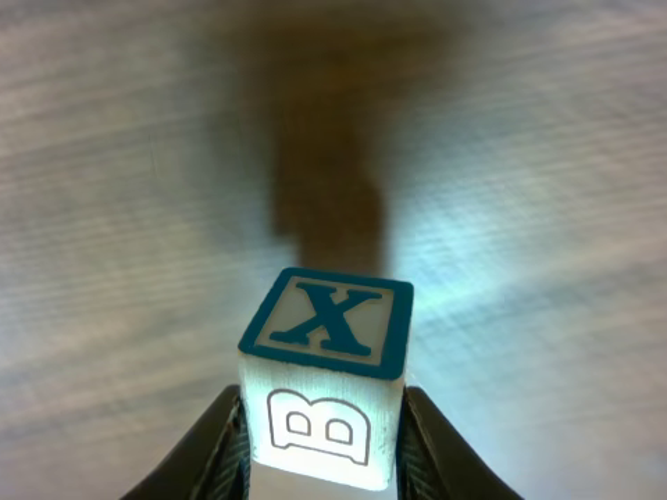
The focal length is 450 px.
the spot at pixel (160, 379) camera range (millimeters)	144
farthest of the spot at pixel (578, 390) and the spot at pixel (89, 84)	spot at pixel (578, 390)
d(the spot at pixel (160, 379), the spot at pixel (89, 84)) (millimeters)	92
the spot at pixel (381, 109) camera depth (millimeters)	97
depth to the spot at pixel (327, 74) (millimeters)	94
